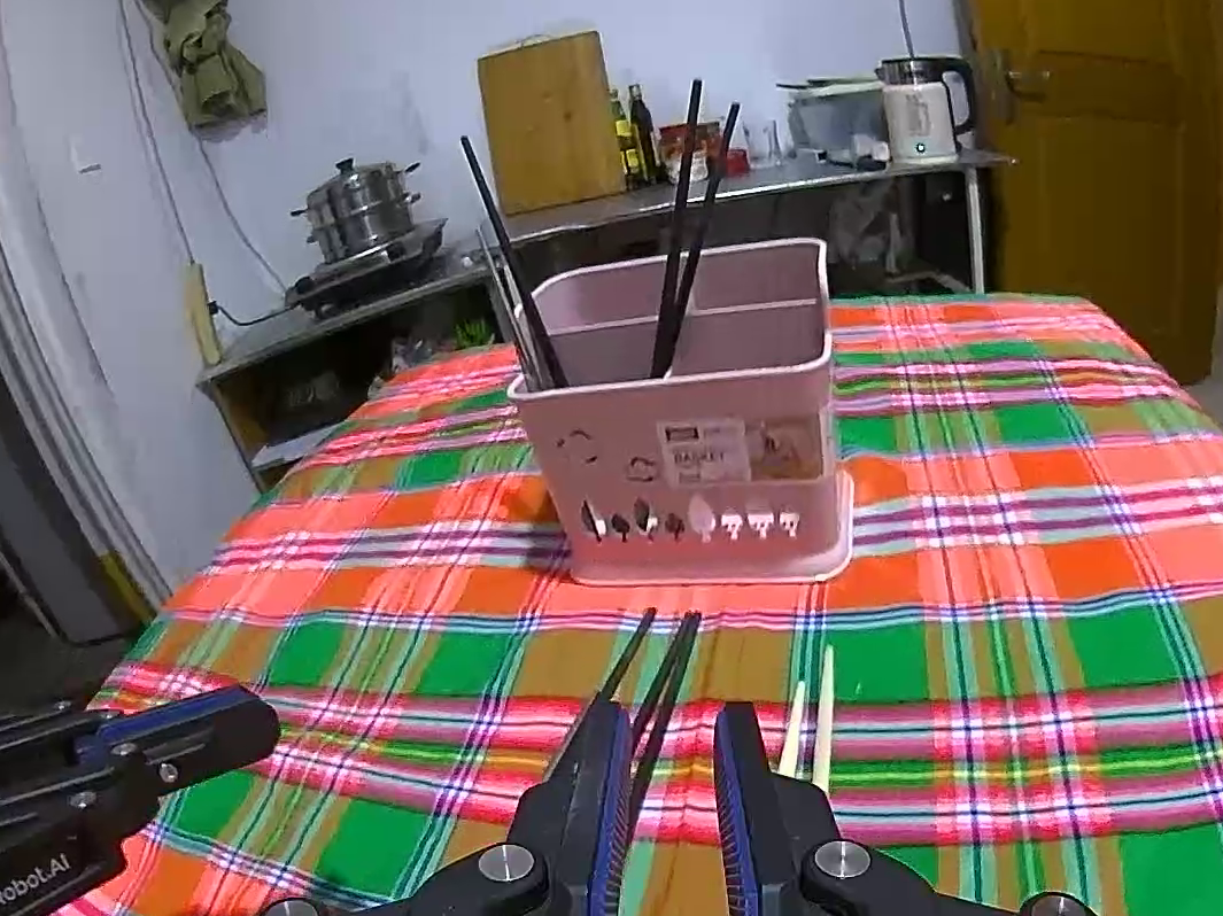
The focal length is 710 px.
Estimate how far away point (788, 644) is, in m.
0.303
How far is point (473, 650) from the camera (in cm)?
34.4
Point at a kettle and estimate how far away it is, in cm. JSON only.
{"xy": [915, 101], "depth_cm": 116.5}
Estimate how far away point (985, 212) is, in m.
1.383
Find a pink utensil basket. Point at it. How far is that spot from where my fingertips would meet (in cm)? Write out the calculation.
Where the fingertips would meet: at (671, 743), depth ≈ 12.9 cm
Pink utensil basket: at (705, 468), depth ≈ 31.3 cm
Ahead = object depth − fingertip depth = 31.3 − 12.9 = 18.4 cm
Right of the fingertips ≈ 1.7 cm
Down from the fingertips ≈ -7.2 cm
Distance = √(ahead² + right² + down²) = √(18.4² + 1.7² + (-7.2)²) = 19.8 cm
